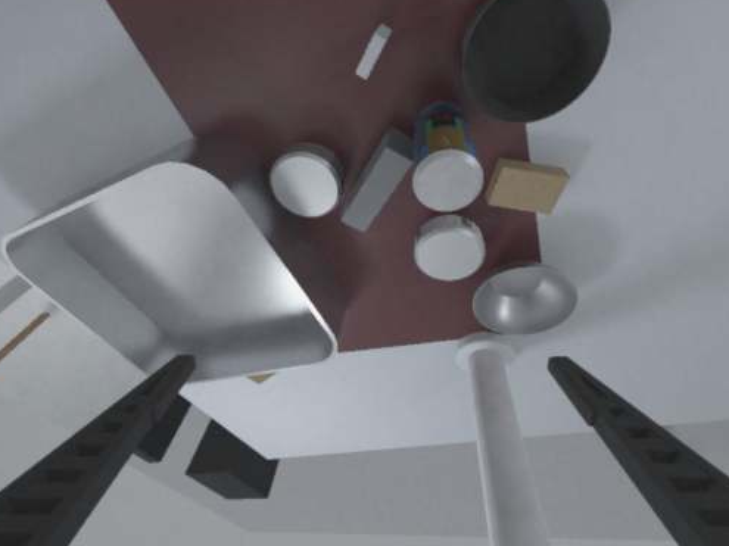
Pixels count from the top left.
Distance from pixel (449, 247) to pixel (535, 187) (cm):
11.4
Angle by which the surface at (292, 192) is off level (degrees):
0
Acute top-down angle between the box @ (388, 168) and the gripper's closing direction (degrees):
61
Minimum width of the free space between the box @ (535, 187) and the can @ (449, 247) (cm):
3.6
